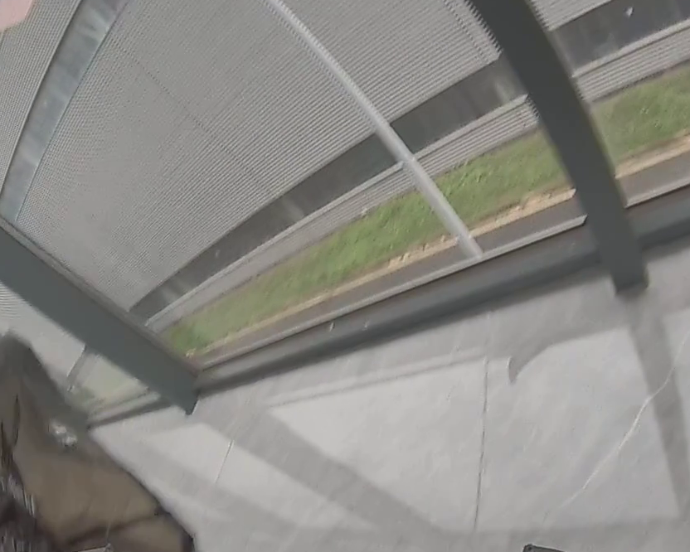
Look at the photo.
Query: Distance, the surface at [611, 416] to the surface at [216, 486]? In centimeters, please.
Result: 100.9
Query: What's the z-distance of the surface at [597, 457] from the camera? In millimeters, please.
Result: 546
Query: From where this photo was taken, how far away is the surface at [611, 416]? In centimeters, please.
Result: 57.6
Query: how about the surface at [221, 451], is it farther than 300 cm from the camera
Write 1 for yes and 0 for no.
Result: 0
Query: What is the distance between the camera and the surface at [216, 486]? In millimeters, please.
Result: 1092
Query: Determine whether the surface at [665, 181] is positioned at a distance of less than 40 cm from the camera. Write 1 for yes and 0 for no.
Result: 0
